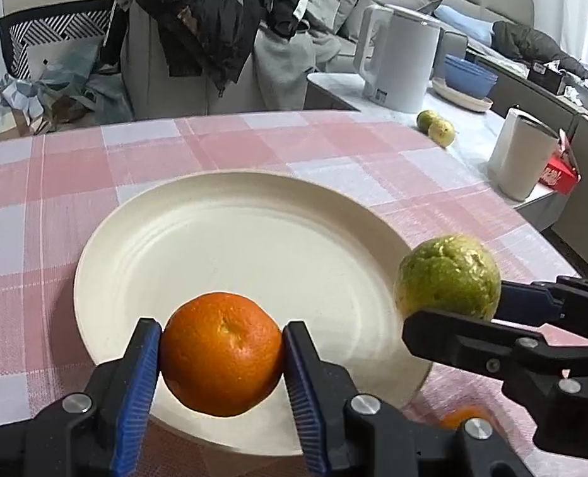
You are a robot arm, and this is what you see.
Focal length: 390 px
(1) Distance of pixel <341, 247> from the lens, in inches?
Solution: Approx. 10.5 inches.
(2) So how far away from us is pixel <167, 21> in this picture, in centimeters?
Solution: Approx. 82.0 centimeters.
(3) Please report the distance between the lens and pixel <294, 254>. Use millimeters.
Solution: Approx. 252 millimeters.
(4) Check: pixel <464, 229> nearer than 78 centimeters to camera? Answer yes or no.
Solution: Yes.
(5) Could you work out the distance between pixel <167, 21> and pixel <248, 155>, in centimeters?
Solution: Approx. 71.0 centimeters.
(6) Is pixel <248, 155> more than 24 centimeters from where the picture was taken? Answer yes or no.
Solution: Yes.
